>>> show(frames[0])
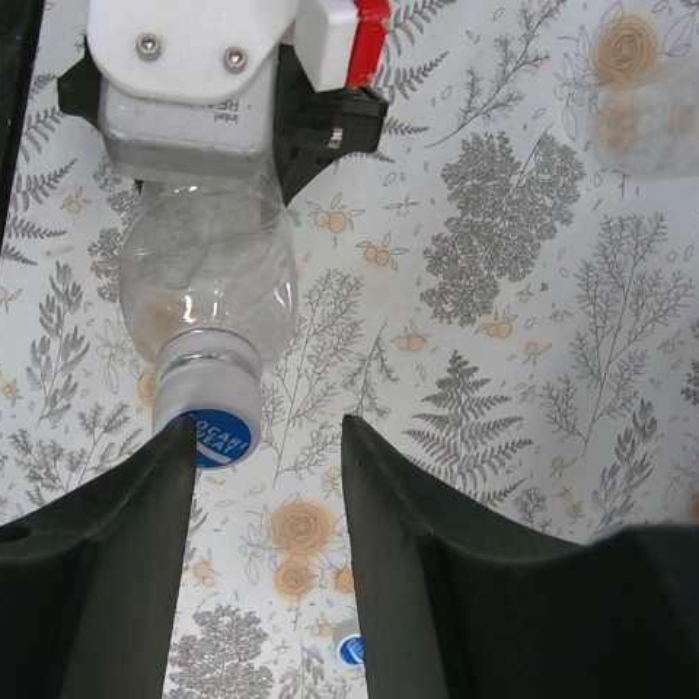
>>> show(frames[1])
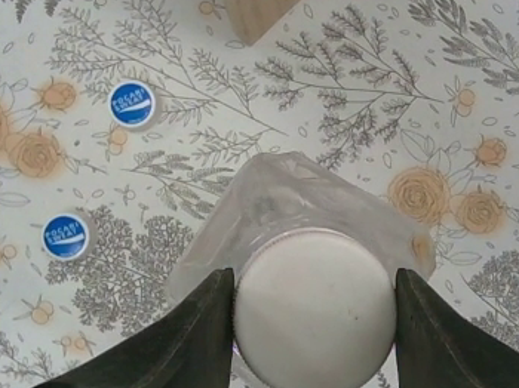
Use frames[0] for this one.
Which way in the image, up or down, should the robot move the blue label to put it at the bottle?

Up.

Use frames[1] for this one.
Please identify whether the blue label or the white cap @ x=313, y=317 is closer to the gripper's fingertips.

The white cap.

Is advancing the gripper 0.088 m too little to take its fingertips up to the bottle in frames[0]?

No.

